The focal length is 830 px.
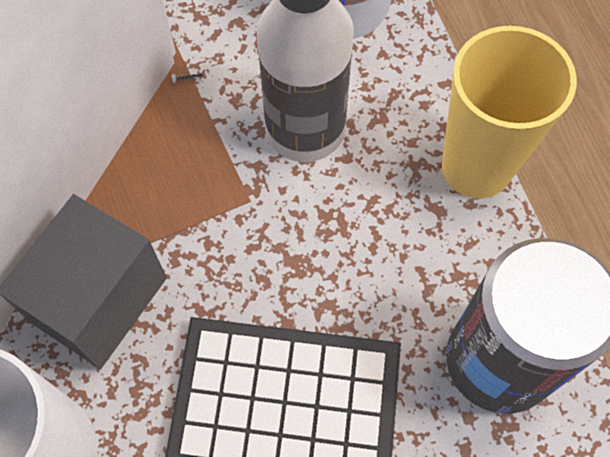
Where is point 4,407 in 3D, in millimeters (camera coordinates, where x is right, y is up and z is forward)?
(-183, -109, 494)

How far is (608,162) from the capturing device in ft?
4.325

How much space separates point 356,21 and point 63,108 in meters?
0.222

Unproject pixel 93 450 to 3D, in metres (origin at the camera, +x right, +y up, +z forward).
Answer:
(-0.124, -0.131, 0.481)

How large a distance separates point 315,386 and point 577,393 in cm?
15.8

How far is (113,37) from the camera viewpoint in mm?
495

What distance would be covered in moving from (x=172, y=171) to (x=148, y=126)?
0.041 metres

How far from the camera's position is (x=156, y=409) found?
0.498 meters

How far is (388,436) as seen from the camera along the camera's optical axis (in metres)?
0.478

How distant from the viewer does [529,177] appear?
130.9 centimetres

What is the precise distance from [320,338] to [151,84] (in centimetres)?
21.6

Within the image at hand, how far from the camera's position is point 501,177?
517 mm

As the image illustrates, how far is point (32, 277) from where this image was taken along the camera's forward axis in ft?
1.509

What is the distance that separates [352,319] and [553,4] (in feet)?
3.587

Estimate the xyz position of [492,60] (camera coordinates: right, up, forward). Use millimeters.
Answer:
(111, 100, 494)

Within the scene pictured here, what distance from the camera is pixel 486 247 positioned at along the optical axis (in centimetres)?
53.9

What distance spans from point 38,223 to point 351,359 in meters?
0.209

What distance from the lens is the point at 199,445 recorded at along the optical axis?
0.473 m
